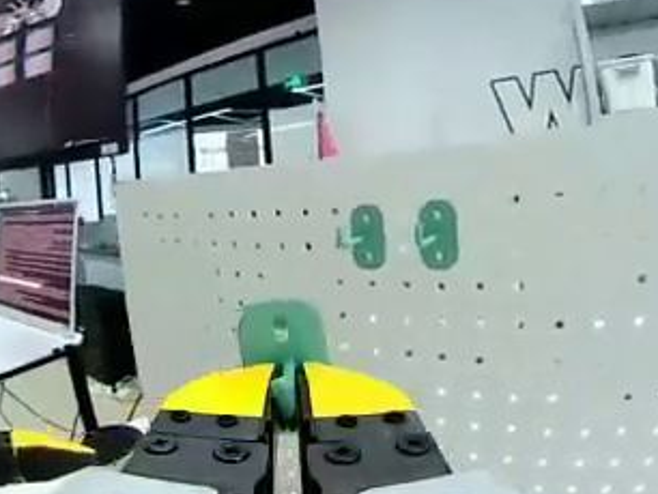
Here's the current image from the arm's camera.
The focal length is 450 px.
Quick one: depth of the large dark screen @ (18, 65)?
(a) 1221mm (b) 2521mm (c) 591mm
c
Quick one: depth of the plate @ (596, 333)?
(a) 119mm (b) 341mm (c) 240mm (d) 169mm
c
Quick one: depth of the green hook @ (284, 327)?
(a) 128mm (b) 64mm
a
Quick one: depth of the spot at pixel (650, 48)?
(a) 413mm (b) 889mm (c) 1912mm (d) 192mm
c
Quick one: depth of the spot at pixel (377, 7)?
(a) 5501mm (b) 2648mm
b
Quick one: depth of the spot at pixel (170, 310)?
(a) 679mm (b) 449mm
b
